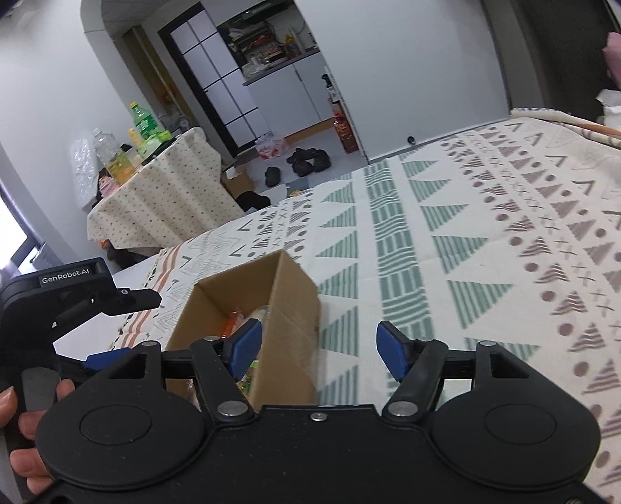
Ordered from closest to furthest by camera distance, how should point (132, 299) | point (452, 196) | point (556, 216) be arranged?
point (132, 299) < point (556, 216) < point (452, 196)

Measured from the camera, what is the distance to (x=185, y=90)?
2689 millimetres

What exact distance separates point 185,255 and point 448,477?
0.771 m

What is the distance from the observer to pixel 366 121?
55.63 inches

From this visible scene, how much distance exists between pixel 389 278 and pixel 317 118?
2.520 m

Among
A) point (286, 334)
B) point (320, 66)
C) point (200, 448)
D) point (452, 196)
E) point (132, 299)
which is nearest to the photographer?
point (200, 448)

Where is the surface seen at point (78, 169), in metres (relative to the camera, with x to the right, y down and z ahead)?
(-1.503, -0.535, 1.286)

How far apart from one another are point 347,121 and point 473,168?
4.905 ft

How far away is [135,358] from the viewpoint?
0.075m

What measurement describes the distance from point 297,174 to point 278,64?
124.3cm

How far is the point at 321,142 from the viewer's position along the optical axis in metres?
2.285

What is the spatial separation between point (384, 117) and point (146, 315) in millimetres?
1401

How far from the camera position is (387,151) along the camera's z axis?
1.520 m

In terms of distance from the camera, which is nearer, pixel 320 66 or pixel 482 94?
pixel 482 94

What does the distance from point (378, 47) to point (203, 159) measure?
987 millimetres

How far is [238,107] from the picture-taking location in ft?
9.438

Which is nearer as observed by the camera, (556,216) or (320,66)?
(556,216)

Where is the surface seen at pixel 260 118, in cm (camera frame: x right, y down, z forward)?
(-64.6, -152.8, 295.5)

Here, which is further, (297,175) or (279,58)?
(279,58)

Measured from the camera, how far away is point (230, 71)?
259.6 cm

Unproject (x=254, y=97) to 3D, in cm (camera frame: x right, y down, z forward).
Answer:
(-59.6, -147.3, 237.9)

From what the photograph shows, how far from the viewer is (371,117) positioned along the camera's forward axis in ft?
4.567

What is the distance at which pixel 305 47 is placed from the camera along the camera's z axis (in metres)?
2.381
